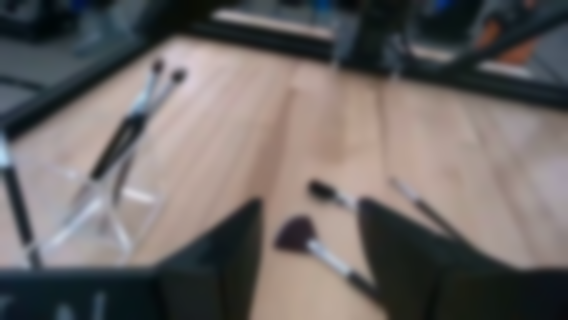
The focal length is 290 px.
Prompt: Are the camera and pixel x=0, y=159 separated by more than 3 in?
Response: yes

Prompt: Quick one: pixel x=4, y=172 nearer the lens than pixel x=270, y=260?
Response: yes

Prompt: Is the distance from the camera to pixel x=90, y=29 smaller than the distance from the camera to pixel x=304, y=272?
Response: no

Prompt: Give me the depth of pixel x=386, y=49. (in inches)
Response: It's 20.4 in away.

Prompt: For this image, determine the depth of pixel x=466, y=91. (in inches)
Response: It's 19.6 in away.

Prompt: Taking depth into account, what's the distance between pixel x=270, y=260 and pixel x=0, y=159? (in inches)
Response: Estimated: 7.4 in.

